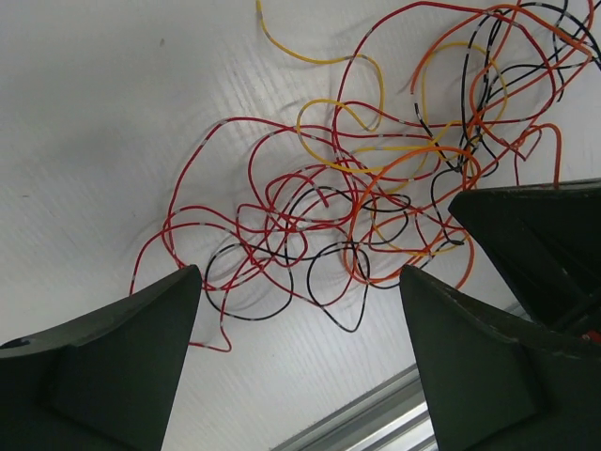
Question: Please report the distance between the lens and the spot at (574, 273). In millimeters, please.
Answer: The depth is 152 mm.

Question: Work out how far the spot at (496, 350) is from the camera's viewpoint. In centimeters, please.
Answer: The spot at (496, 350) sits about 7.5 cm away.

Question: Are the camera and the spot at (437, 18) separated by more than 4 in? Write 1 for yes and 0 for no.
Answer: 1

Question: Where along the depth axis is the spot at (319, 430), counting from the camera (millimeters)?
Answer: Somewhere near 272 mm.

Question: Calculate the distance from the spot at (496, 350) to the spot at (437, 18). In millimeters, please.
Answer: It's about 186 mm.

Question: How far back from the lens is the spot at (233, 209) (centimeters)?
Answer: I'd estimate 20.2 cm.

